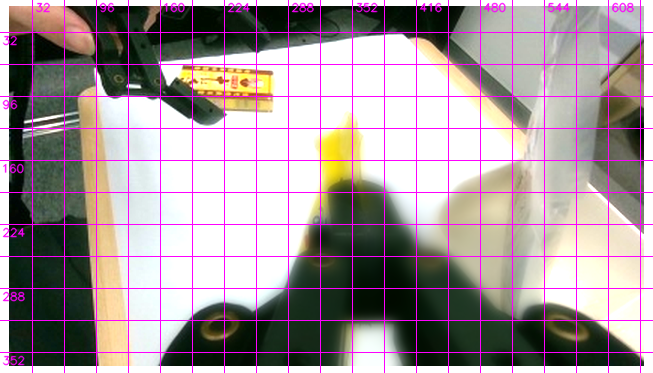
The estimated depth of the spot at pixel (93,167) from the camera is 36.1 cm.
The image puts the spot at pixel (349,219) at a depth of 8.9 cm.
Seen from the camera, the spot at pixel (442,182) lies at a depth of 40.3 cm.
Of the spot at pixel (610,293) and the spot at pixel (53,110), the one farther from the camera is the spot at pixel (53,110).
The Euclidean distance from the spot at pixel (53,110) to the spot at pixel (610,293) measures 160.8 cm.
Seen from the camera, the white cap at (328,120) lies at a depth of 18.9 cm.
